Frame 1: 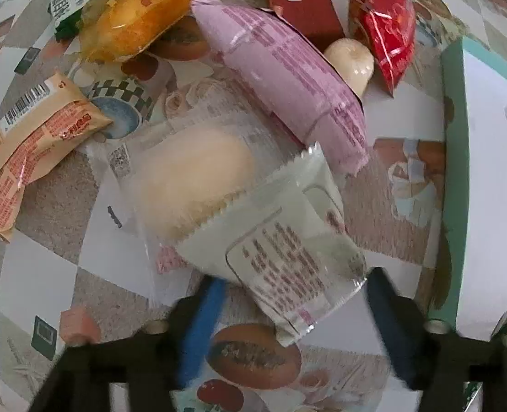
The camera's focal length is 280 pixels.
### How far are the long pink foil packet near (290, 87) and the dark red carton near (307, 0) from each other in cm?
9.1 centimeters

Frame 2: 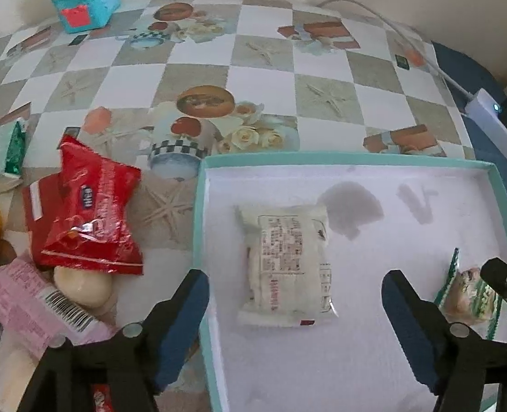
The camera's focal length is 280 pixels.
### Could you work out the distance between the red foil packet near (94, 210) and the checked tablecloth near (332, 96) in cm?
23.3 centimeters

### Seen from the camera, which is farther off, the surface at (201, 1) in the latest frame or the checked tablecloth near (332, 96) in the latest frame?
The surface at (201, 1) in the latest frame

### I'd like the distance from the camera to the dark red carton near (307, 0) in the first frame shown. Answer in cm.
14.1 centimeters

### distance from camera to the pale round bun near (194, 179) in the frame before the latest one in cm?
10.4 centimeters

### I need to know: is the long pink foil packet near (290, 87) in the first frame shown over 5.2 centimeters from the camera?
Yes

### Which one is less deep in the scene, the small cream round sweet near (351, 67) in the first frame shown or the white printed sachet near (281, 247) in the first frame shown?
The white printed sachet

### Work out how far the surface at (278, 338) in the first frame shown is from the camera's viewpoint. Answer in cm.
12.8 centimeters

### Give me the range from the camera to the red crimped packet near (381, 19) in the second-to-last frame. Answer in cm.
10.9 centimeters

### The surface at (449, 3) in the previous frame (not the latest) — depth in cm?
18.8 centimeters

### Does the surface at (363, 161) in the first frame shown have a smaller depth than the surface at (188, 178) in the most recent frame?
Yes

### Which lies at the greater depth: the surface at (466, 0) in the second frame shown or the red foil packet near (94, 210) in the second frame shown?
The surface at (466, 0) in the second frame shown

